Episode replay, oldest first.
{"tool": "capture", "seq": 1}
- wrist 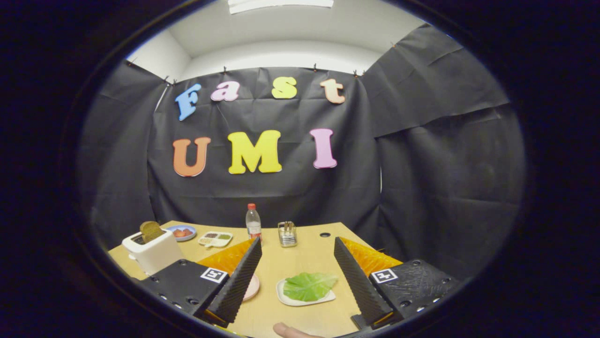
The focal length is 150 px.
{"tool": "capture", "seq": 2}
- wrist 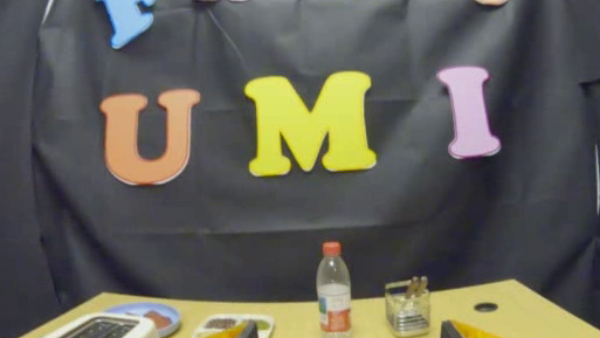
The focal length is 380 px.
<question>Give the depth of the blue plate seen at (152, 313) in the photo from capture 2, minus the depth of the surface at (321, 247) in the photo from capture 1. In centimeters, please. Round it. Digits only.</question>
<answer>19</answer>
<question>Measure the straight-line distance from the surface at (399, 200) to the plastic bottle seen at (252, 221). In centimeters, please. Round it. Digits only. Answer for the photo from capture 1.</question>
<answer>82</answer>
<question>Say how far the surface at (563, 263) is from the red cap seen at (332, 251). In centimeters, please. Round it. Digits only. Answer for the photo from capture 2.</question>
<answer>78</answer>
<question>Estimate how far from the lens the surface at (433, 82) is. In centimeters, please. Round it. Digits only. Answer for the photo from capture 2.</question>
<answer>99</answer>
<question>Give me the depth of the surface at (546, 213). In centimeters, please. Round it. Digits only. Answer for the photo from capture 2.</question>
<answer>91</answer>
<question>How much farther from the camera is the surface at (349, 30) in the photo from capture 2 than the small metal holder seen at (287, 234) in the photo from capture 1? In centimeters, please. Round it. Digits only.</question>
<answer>44</answer>
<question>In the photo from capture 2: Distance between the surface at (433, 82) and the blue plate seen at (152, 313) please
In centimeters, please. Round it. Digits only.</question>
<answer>100</answer>
